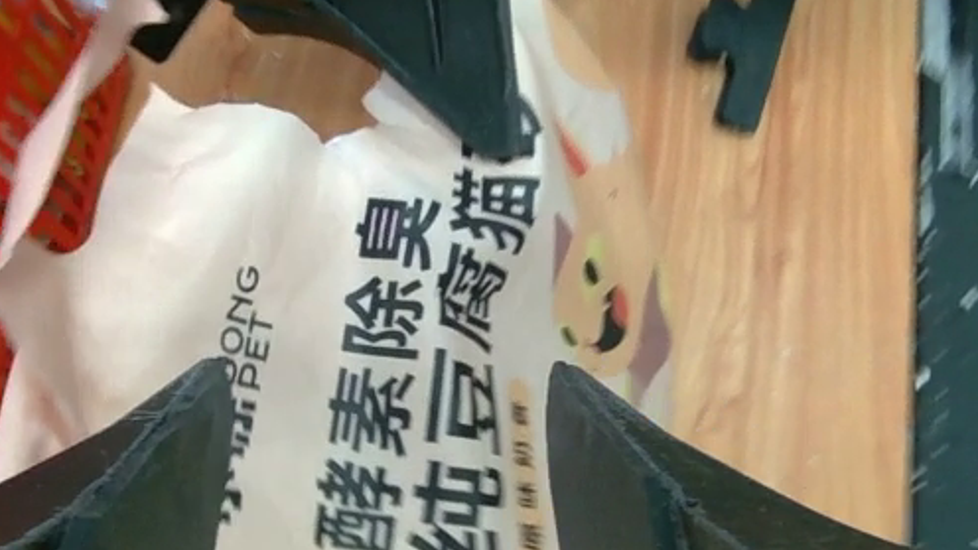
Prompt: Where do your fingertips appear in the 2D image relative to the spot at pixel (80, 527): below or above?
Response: Above.

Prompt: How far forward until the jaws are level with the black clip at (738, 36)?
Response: 29 cm.

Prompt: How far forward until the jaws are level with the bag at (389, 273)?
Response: 7 cm.

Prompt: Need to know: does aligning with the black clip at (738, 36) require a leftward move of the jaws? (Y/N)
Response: N.

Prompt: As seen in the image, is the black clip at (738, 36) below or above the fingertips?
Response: Above.

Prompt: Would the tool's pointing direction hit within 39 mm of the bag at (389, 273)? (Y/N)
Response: N.

